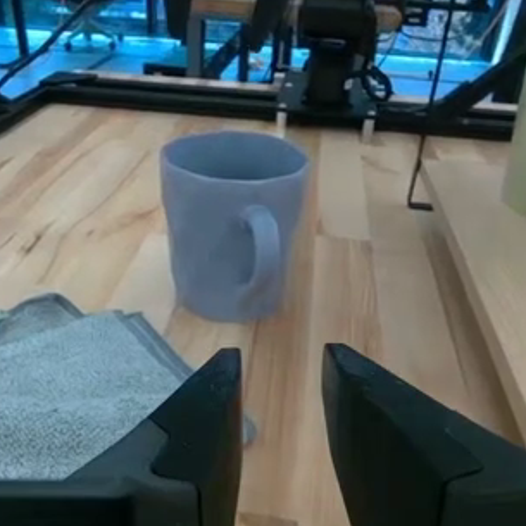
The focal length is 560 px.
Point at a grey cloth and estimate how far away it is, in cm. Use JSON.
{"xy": [12, 406], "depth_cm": 25.0}
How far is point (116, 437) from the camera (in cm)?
24.3
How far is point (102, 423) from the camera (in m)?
0.246
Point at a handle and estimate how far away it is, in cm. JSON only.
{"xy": [259, 218], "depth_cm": 30.1}
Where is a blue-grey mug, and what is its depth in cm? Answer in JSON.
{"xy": [228, 188], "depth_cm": 29.6}
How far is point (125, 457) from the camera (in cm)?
6.4
